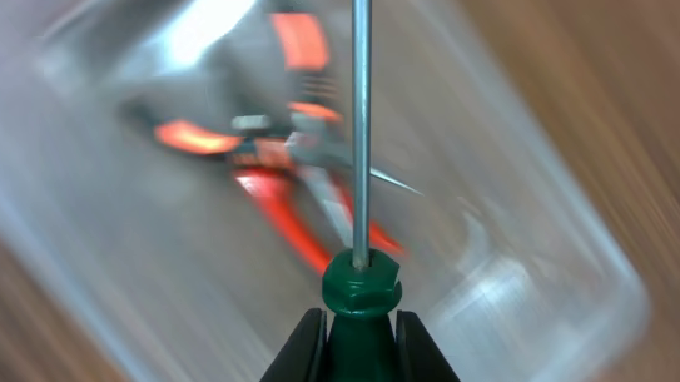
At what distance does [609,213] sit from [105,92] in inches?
13.25

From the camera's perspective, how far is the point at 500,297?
26.7 cm

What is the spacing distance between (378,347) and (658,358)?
0.296 metres

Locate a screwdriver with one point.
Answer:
(361, 144)

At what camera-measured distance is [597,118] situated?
26.4 cm

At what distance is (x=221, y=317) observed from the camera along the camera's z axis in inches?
10.31

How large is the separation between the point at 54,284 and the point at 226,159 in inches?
5.11

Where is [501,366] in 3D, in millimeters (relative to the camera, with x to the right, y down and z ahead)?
(108, 118, 269)

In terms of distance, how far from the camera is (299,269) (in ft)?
0.859

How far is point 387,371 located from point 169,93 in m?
0.229

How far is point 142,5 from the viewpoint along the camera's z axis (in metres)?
0.253

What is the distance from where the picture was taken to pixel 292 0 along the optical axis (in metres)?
0.255

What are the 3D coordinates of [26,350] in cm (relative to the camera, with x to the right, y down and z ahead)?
(-19.2, 9.7, 26.0)

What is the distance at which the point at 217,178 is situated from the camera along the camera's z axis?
0.258 meters

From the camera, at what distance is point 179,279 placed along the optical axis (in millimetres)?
260
